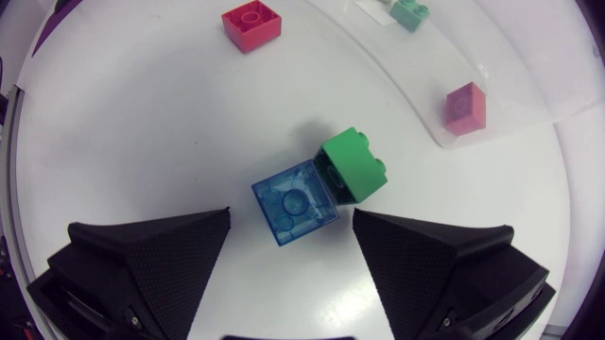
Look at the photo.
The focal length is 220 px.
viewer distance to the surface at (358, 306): 107 millimetres
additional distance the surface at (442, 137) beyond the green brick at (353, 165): 43 millimetres
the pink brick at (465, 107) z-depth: 116 millimetres
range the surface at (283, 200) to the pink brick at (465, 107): 143 millimetres
